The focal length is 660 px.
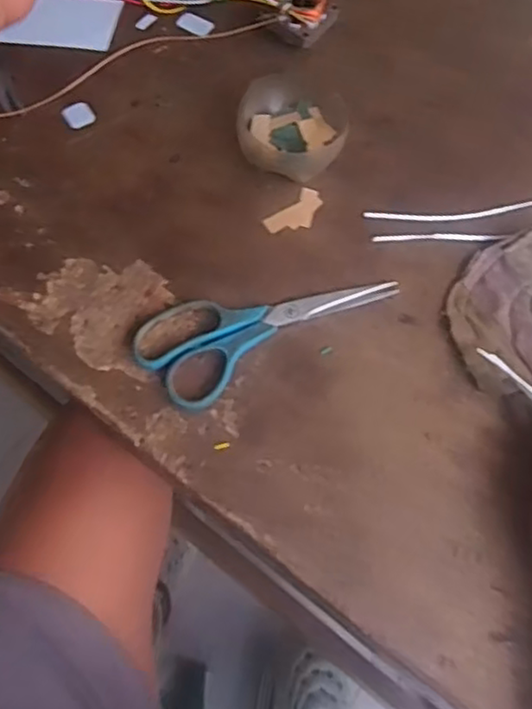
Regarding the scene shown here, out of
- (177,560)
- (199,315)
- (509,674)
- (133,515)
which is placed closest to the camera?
(509,674)

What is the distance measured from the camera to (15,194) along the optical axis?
1.765 feet

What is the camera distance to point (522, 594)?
0.463 meters

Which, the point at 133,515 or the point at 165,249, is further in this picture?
the point at 133,515

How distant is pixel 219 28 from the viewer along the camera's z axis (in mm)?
614

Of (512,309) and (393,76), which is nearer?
(512,309)

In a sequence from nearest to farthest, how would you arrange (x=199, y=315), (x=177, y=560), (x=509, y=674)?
(x=509, y=674)
(x=199, y=315)
(x=177, y=560)

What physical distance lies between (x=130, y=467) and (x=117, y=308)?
149 mm

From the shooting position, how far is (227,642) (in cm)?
103.3

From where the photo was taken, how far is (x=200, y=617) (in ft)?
3.391

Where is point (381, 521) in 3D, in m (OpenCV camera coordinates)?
(0.075, 0.101, 0.478)

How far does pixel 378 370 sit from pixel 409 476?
74mm

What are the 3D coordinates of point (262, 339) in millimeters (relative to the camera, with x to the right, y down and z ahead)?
(-3, -16, 503)

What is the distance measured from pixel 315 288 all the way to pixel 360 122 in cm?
17.2

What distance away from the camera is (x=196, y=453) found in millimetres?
484

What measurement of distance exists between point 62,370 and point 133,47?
320mm

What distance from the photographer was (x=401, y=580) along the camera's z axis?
0.473m

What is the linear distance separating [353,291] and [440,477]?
14.5 centimetres

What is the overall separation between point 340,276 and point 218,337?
0.113 meters

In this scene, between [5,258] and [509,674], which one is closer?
[509,674]

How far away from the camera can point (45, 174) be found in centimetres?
54.7

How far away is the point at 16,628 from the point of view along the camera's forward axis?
0.519 m

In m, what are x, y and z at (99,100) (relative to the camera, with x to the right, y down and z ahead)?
(-0.155, -0.235, 0.575)
